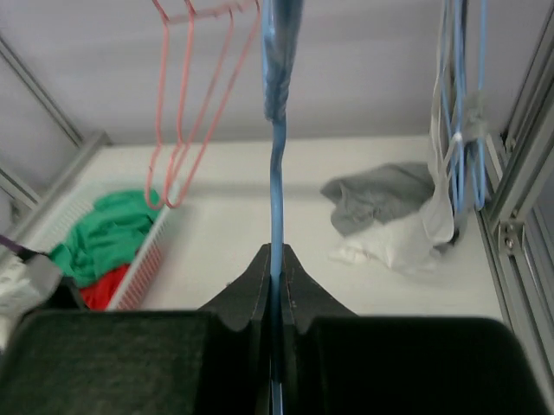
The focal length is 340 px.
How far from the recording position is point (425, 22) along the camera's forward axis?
626 millimetres

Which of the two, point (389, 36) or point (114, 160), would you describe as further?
point (114, 160)

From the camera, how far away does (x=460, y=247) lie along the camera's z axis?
0.577m

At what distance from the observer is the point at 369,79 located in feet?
2.410

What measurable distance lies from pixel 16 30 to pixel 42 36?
0.218 ft

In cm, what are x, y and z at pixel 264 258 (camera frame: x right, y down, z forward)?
(-0.5, 1.7, 12.4)

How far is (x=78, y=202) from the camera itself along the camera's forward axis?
2.426 ft

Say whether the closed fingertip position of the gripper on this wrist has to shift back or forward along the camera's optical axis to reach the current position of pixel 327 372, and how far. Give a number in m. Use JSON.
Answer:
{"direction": "back", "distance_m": 0.117}

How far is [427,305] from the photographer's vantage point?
1.723 ft

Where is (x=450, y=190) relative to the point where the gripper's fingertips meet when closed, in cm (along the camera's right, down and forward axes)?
(20.5, -4.3, 24.8)

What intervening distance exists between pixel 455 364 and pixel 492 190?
0.678m

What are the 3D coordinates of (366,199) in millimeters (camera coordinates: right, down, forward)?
(173, -25, 659)

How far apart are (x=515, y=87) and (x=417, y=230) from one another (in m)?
0.383

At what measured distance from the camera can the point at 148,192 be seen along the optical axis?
26.35 inches

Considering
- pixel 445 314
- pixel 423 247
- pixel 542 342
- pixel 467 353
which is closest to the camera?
pixel 467 353

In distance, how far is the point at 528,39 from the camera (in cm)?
61.5

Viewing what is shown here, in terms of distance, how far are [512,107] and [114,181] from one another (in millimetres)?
886

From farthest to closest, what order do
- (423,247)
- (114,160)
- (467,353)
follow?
(114,160), (423,247), (467,353)

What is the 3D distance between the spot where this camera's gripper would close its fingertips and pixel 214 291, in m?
0.502

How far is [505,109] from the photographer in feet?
2.376

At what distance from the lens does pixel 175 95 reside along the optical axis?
0.869 meters

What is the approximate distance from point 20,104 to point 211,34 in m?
0.583

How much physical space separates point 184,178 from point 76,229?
11.37 inches

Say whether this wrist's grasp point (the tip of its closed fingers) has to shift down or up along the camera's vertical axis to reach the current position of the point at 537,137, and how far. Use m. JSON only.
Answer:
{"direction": "up", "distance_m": 0.107}

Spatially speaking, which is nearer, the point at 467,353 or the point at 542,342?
the point at 467,353

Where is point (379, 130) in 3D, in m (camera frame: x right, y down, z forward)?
(0.249, -0.201, 0.827)

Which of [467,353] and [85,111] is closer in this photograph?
[467,353]
